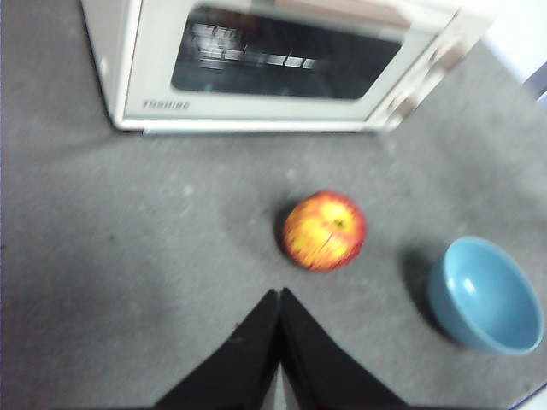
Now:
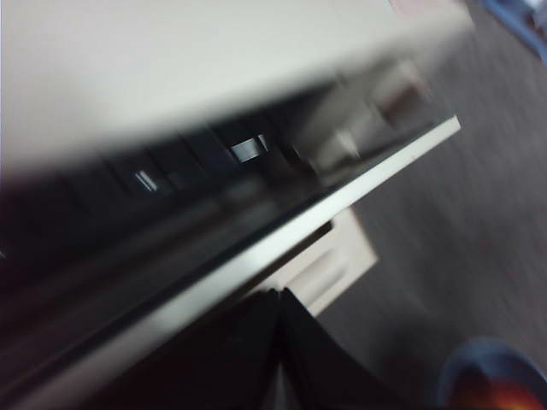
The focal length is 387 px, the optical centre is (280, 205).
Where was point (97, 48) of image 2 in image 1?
out of view
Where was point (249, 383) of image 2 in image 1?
on the gripper
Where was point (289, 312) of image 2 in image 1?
on the gripper
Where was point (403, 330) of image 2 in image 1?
[416, 236]
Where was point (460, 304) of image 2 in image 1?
hidden
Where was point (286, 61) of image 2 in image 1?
out of view
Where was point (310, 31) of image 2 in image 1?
out of view
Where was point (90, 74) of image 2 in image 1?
out of view
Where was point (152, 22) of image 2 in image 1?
out of view
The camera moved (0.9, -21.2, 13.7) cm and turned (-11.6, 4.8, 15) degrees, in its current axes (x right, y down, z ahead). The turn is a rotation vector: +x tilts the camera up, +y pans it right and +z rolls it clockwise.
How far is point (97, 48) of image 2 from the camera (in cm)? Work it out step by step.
Same point in image 1: out of view, so can't triangulate
Estimated depth ≈ 12.0 cm
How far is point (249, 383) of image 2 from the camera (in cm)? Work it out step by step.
Same point in image 1: it moves with the camera, so can't triangulate
Estimated depth ≈ 7.6 cm
